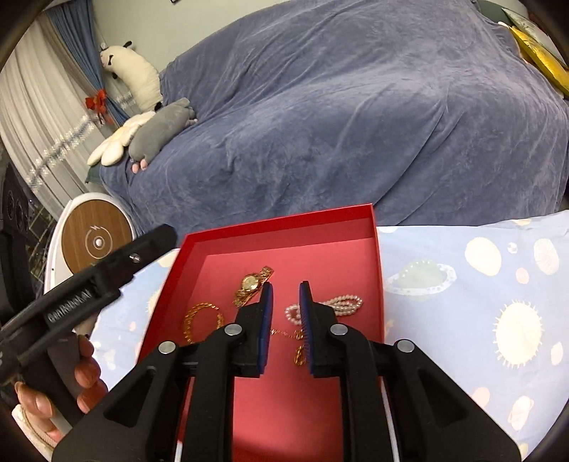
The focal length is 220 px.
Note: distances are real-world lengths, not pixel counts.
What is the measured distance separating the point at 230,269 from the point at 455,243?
26.7cm

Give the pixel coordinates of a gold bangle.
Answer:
(198,316)

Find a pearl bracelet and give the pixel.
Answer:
[338,304]

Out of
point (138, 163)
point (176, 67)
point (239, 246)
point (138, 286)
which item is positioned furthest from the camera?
point (176, 67)

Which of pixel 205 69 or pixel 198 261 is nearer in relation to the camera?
pixel 198 261

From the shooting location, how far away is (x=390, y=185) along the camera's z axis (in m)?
0.562

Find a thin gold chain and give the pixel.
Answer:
(285, 333)

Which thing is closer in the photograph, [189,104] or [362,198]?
[362,198]

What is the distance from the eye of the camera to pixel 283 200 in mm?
724

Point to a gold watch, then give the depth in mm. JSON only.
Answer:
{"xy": [252, 284], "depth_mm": 233}

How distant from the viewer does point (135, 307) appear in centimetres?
29.9

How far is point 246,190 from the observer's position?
0.745m

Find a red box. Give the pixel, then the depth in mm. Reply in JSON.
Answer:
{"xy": [281, 222], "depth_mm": 231}

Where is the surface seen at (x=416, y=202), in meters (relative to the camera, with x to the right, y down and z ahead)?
(0.389, -0.083, 0.557)

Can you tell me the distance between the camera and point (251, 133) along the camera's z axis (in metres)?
0.631

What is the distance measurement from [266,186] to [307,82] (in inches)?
18.15

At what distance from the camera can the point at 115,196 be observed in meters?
0.929

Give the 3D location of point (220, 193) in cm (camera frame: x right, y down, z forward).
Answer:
(-24.1, -13.8, 78.7)

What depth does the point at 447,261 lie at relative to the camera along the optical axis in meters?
0.170

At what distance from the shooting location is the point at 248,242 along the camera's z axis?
0.878 feet

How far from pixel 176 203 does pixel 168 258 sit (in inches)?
24.22

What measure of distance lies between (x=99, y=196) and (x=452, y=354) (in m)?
1.345
